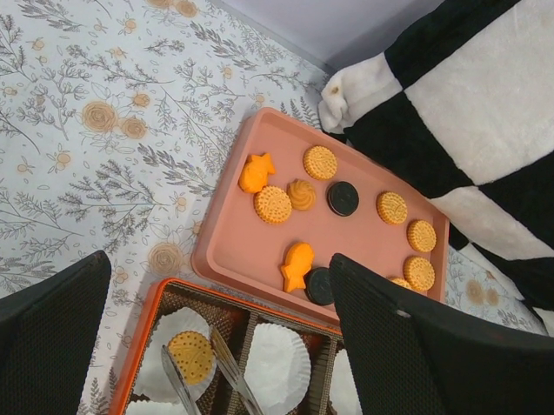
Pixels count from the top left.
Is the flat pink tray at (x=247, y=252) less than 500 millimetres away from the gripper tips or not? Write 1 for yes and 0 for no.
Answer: 1
